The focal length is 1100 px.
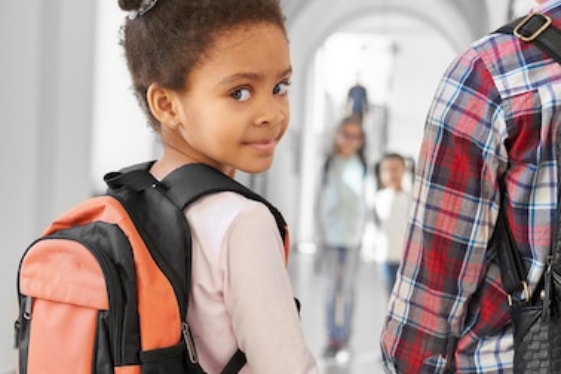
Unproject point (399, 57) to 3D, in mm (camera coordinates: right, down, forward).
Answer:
(2857, -3102, 26326)

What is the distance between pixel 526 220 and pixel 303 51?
1911 centimetres

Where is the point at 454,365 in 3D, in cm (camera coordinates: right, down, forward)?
(23, 24, 146)

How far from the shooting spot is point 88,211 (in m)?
1.46

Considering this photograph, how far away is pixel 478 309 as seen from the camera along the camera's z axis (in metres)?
1.43

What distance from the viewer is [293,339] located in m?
1.40

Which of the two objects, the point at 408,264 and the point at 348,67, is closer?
the point at 408,264

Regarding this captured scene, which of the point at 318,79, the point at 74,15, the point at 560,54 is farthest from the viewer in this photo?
the point at 318,79

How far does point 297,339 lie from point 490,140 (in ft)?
1.16

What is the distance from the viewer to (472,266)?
1.40 meters

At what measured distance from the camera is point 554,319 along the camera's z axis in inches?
49.1

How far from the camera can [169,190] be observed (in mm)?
1436

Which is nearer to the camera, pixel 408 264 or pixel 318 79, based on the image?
pixel 408 264

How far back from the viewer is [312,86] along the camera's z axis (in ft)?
73.4

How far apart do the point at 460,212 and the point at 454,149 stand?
83mm

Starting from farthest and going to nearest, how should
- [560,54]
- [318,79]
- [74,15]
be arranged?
[318,79]
[74,15]
[560,54]

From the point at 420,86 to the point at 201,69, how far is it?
25.1 m

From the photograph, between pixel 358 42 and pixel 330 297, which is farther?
pixel 358 42

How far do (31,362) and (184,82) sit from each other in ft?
1.39

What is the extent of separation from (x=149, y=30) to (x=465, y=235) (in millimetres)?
510

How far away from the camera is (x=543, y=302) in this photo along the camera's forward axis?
126 cm

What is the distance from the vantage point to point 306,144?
77.2 feet

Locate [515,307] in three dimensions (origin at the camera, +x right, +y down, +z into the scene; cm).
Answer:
(29, 15, 135)
